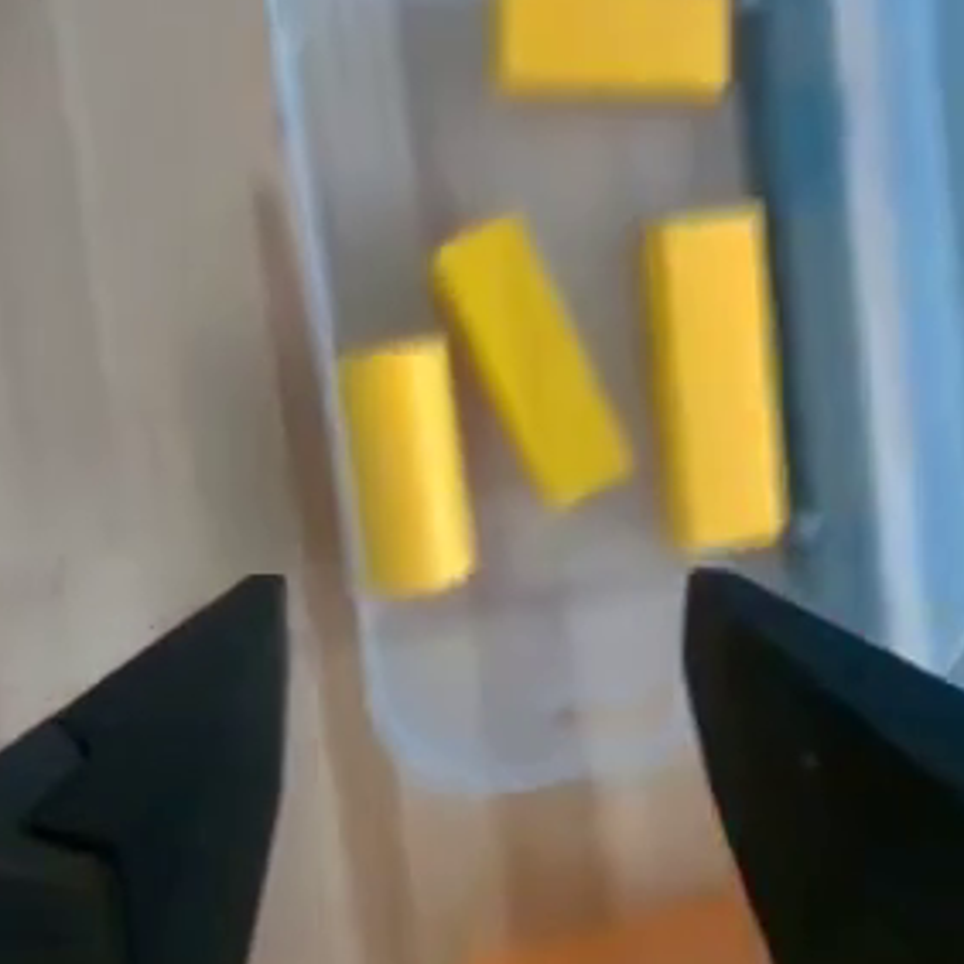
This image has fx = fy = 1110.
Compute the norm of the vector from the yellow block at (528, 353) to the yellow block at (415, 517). about 5.3 cm
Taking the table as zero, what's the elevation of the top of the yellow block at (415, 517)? about 3.3 cm
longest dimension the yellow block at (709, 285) about 9.0 cm
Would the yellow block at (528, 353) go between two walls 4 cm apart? yes
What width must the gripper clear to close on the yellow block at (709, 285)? about 3.4 cm
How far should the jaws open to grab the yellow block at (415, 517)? about 2.7 cm
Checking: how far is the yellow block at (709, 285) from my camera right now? about 29.5 cm
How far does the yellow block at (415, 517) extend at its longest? about 6.1 cm
